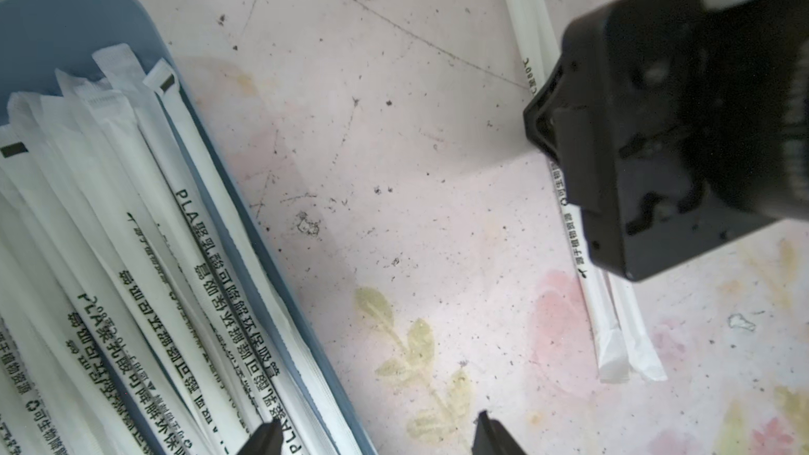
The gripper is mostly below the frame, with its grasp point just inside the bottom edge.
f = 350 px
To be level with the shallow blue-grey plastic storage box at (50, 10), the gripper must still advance 9.0 cm.
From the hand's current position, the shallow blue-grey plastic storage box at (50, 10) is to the left.
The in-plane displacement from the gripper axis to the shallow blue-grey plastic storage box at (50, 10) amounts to 12.3 cm left and 10.3 cm up.
